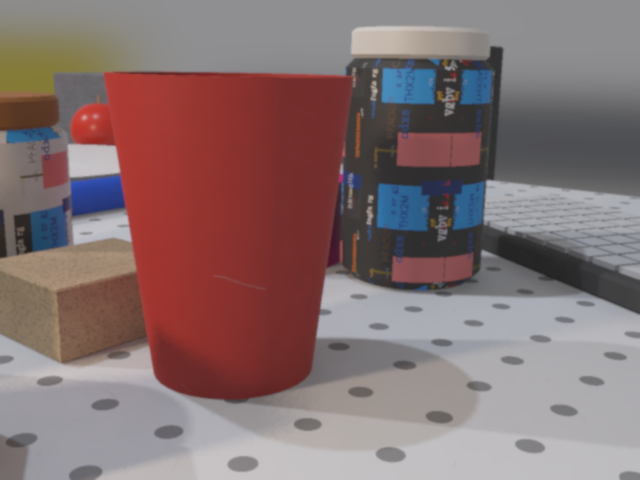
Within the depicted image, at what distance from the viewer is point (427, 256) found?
0.380 metres

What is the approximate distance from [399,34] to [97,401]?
218mm

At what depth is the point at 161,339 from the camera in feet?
0.858

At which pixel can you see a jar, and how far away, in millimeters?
(416, 156), 368 millimeters

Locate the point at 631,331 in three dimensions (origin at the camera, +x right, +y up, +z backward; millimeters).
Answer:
(139, -41, -335)

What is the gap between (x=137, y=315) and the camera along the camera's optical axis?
0.311 metres

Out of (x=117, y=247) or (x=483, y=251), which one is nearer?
(x=117, y=247)

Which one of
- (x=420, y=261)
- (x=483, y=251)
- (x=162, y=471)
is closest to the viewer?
(x=162, y=471)

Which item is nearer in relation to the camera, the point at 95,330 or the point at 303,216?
the point at 303,216

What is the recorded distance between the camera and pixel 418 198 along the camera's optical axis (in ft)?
1.223

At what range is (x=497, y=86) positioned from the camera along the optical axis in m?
1.840

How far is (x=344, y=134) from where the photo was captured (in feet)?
0.859

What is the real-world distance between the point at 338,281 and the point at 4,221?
0.554ft

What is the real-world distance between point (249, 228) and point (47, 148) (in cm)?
16.2

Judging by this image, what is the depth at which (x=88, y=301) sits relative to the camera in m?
0.292

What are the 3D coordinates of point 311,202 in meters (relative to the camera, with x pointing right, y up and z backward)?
(-0.003, 0.012, -0.249)

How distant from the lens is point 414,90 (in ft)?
1.185

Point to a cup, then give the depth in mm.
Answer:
(230, 220), 237 mm

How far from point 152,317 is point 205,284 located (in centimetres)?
3.0
